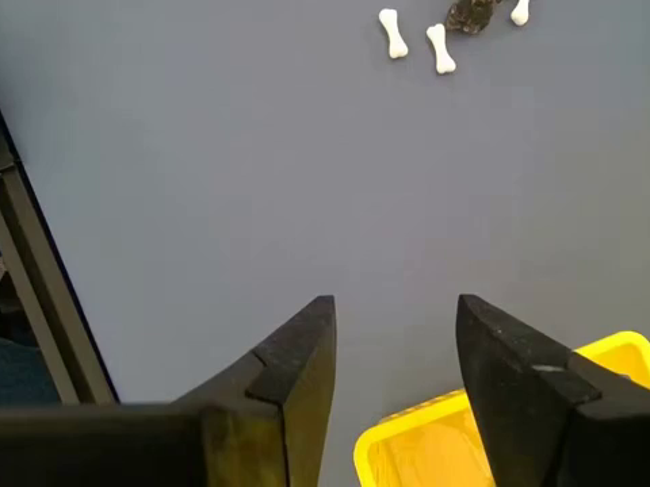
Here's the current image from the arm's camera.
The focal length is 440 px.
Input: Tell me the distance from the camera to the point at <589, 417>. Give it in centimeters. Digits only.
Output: 5.4
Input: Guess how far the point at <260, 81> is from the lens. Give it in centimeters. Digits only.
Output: 21.8
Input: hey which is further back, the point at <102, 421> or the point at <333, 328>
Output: point at <333, 328>
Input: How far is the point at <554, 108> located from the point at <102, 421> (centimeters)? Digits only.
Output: 24.1
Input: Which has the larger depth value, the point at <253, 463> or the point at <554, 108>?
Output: point at <554, 108>
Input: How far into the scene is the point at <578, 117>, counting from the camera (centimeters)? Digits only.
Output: 21.7
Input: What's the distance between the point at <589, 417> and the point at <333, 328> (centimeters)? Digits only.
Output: 5.0
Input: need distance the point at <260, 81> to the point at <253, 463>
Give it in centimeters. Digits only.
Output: 20.1
